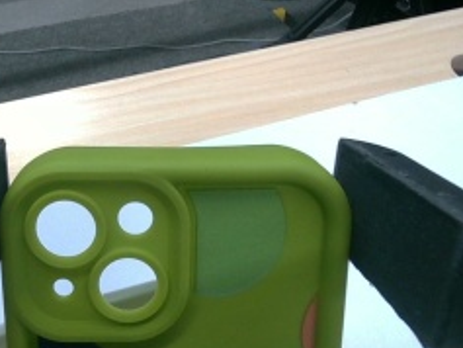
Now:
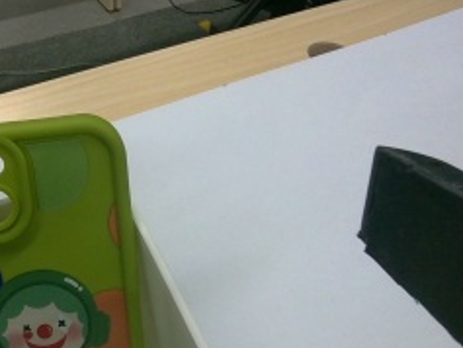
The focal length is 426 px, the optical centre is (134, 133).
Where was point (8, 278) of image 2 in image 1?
out of view
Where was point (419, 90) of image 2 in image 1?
out of view
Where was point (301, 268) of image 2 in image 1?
out of view
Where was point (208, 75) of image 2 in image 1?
[326, 85]
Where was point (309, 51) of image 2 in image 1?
[455, 66]
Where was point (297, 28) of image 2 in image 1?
[435, 34]
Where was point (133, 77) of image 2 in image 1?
[236, 79]
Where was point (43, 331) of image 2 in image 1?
out of view
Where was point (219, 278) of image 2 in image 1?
out of view
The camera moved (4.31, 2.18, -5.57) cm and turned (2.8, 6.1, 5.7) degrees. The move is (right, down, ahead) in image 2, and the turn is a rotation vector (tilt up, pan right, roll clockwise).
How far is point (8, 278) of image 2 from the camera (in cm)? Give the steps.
Match in image 1: out of view, so can't triangulate
Estimated depth ≈ 15.4 cm
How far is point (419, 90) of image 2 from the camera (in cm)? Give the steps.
Match in image 1: out of view, so can't triangulate
Estimated depth ≈ 37.3 cm
